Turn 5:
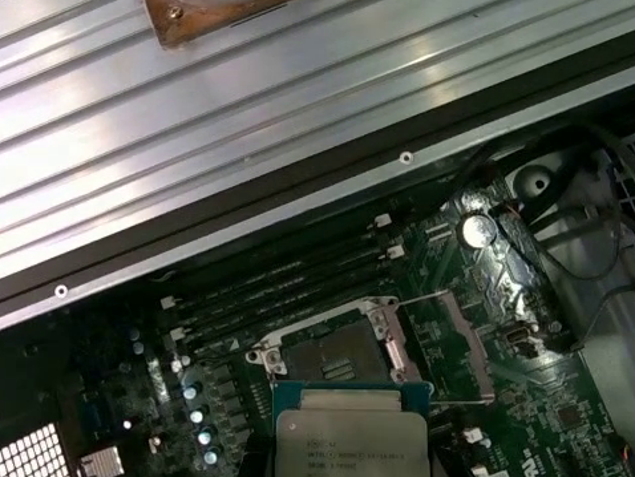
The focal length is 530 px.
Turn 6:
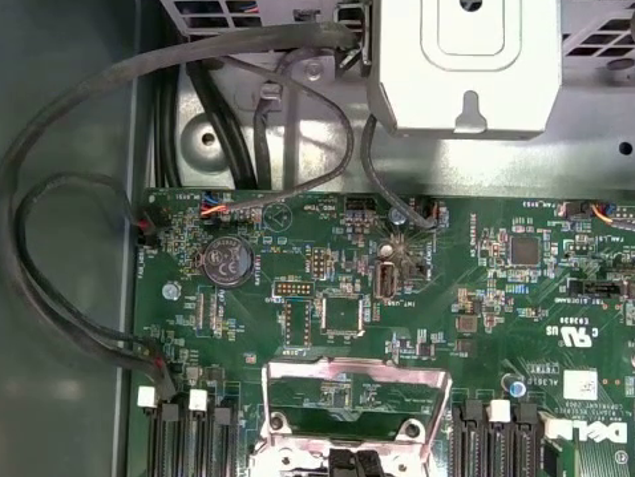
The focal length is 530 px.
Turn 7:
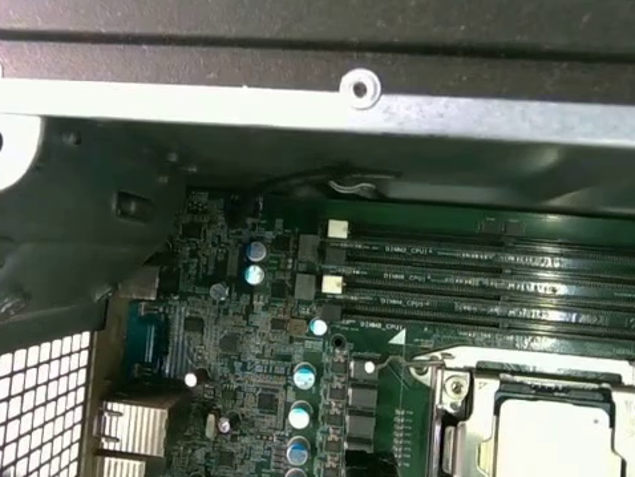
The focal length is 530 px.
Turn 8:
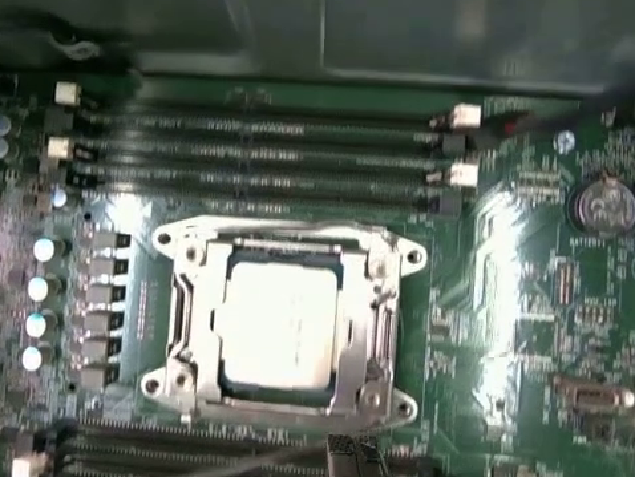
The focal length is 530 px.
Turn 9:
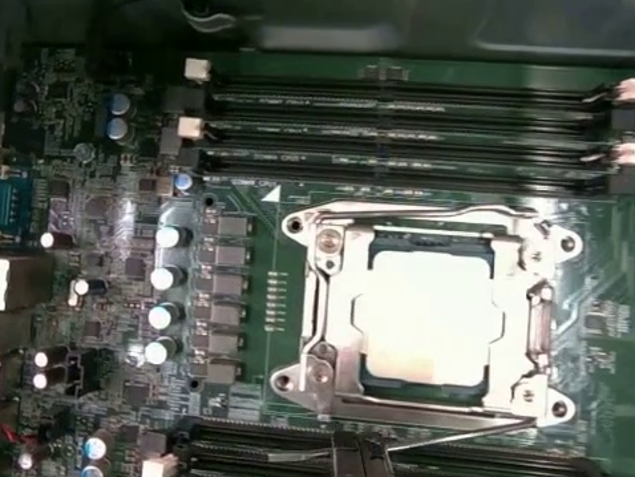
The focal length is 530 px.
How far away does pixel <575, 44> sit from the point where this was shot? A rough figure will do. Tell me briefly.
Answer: About 0.18 meters.
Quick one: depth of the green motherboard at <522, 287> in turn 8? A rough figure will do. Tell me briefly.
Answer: Roughly 0.20 meters.
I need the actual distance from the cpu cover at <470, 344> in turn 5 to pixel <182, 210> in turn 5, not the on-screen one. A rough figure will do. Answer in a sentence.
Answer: That's roughly 0.22 meters.
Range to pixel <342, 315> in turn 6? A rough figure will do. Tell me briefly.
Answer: About 0.22 meters from the camera.
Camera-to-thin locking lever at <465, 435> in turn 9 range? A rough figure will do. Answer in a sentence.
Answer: That's 0.19 meters.
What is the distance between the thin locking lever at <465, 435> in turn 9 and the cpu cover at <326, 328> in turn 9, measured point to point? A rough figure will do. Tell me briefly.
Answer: Just about 0.06 meters.
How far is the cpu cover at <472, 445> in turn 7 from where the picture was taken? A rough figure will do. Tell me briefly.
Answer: 0.20 meters or so.
